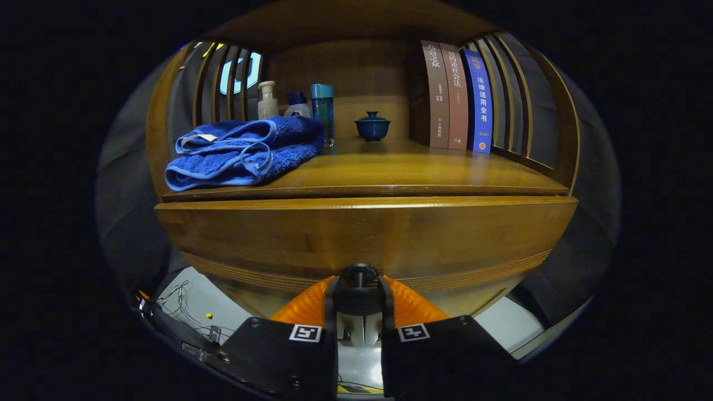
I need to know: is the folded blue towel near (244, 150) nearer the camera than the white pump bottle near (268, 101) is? Yes.
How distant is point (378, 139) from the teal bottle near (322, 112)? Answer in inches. Approx. 4.8 in.
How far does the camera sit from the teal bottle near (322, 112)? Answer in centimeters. Approx. 27.8 cm.
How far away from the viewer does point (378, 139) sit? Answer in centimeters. Approx. 32.8 cm.
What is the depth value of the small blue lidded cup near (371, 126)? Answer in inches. Approx. 11.9 in.
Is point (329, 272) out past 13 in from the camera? No.
